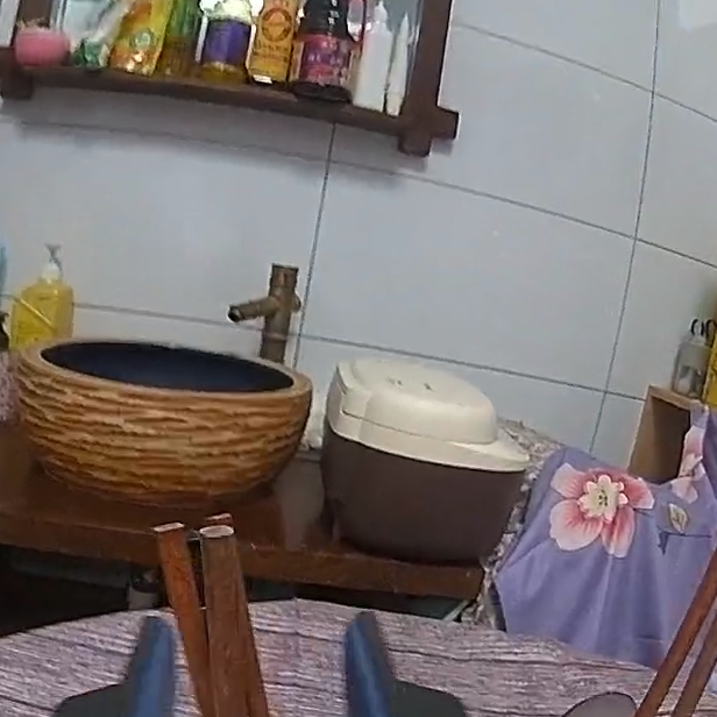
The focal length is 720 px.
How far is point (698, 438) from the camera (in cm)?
102.7
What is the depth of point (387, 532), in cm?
76.6
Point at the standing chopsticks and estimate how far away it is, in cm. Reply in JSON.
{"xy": [225, 673], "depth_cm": 17.7}
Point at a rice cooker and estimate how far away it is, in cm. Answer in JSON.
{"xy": [423, 452], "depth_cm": 71.8}
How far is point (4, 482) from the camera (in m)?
0.819
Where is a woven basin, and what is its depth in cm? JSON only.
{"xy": [167, 417], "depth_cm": 75.2}
